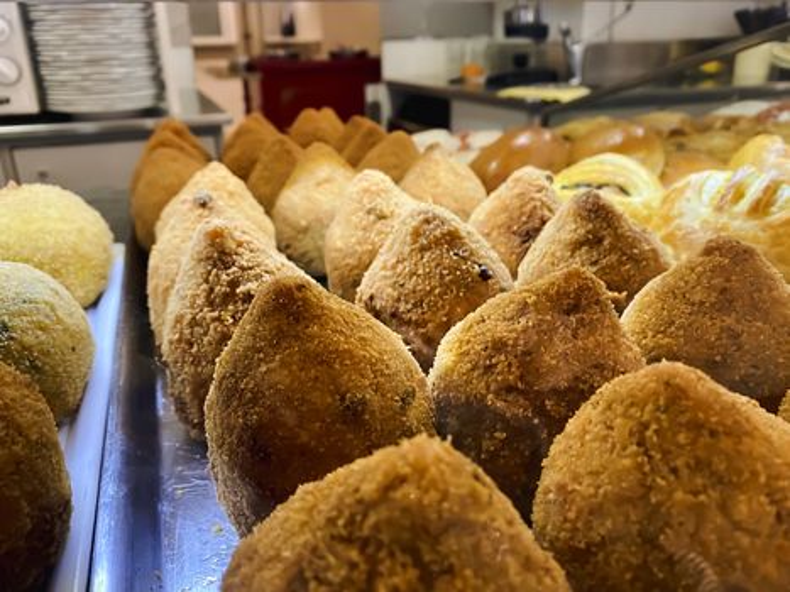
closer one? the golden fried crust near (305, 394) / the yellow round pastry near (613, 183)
golden fried crust
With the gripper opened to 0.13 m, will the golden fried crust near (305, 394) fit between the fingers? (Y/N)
Y
